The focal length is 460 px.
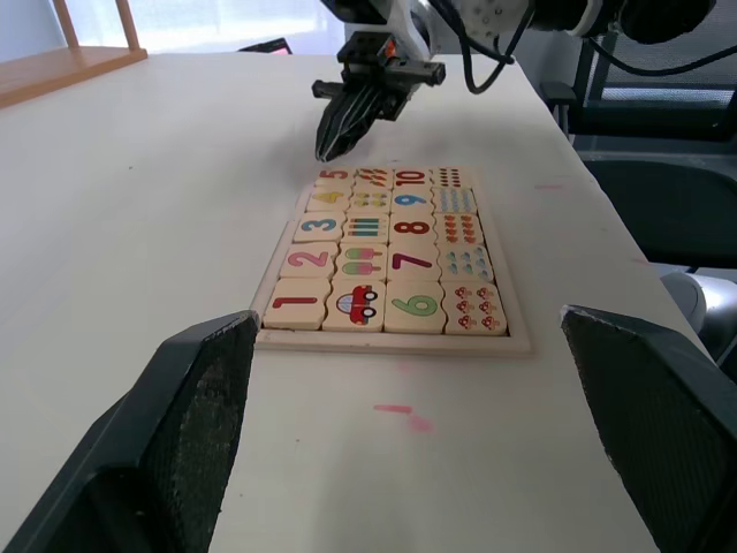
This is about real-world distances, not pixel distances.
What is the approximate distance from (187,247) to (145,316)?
6.4 centimetres

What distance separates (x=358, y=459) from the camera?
16.2cm

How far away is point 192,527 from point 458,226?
0.787ft

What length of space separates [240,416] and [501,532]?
3.90 inches

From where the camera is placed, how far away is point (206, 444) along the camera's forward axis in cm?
7.2

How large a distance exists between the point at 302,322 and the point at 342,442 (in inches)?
2.49

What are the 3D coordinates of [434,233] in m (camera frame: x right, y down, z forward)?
(0.038, -0.024, 0.275)

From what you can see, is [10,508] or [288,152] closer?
[10,508]

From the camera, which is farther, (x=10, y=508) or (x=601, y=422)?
(x=10, y=508)

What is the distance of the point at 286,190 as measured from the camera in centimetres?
33.8

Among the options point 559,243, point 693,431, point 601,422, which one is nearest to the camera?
point 693,431

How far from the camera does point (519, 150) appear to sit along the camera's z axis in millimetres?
393

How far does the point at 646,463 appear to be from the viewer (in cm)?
7.2

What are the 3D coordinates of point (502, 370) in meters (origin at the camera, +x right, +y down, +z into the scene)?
(0.057, 0.042, 0.194)

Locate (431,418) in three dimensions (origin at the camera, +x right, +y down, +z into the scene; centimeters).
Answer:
(2.3, 5.7, 17.5)

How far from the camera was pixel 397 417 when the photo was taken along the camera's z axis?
176 millimetres

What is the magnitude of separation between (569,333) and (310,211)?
226mm

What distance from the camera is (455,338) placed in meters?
0.205

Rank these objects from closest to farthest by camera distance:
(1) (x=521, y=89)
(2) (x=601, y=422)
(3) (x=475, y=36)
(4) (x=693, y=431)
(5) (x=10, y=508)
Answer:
(4) (x=693, y=431) < (2) (x=601, y=422) < (5) (x=10, y=508) < (3) (x=475, y=36) < (1) (x=521, y=89)

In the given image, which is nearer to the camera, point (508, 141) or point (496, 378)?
point (496, 378)

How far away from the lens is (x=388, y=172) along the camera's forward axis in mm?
348

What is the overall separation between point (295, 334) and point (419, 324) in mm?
58

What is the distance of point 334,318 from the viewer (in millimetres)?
213
